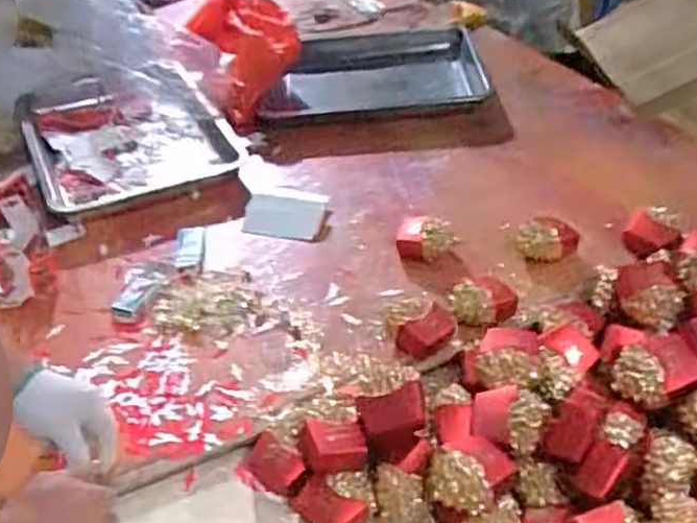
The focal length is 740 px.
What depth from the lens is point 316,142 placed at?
143.8cm

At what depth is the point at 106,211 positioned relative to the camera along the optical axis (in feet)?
4.075

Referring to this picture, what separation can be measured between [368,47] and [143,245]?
900mm

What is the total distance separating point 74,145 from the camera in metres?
1.466

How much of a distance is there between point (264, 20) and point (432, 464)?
1.229m

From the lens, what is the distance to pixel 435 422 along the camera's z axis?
81.1 cm

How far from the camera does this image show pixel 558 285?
3.584ft

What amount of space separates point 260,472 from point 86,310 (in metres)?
0.404

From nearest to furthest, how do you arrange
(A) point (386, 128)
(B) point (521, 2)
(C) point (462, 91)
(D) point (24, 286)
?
(D) point (24, 286), (A) point (386, 128), (C) point (462, 91), (B) point (521, 2)

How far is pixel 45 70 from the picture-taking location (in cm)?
168.0

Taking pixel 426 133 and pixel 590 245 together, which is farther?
pixel 426 133

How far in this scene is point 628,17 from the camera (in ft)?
5.443

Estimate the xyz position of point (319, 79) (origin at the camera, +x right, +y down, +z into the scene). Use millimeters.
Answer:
(-66, -407, 1697)

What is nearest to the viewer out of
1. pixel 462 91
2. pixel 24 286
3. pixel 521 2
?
pixel 24 286

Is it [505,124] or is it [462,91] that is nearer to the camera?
[505,124]

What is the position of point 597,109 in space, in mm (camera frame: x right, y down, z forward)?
(463, -282, 1435)

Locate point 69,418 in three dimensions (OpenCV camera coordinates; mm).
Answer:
(-314, 175, 805)

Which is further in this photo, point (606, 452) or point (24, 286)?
point (24, 286)

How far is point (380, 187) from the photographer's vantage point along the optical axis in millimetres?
1262

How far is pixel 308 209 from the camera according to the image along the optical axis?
1.240m

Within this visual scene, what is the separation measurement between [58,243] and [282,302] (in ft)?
1.485

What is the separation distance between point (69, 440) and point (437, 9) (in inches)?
65.85

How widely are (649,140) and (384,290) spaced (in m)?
0.624
